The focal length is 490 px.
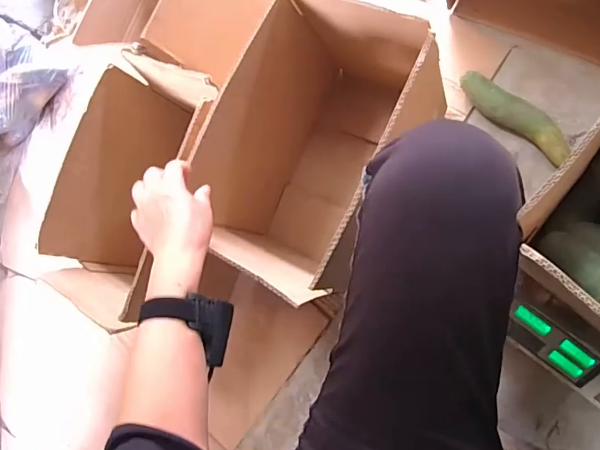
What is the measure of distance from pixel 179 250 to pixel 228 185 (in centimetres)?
21.7

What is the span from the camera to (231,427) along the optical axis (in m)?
0.857

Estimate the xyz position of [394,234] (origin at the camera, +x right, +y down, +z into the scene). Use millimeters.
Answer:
(66, 7, 339)

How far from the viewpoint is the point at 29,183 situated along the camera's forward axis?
119.9 cm

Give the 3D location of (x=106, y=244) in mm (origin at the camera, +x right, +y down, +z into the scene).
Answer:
(-342, 34, 817)

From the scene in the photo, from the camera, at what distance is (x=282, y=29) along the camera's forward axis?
595 mm

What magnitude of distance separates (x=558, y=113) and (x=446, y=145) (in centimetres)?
54.4

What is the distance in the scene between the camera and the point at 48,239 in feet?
2.330

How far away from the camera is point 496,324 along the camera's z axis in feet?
1.182

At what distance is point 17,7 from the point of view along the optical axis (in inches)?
47.62

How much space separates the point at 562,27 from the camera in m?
0.757

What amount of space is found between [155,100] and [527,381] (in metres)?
0.752

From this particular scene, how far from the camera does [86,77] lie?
1.181 meters

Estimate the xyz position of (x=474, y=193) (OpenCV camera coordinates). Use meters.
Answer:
(0.120, -0.021, 0.322)

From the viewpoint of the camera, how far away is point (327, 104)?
828mm
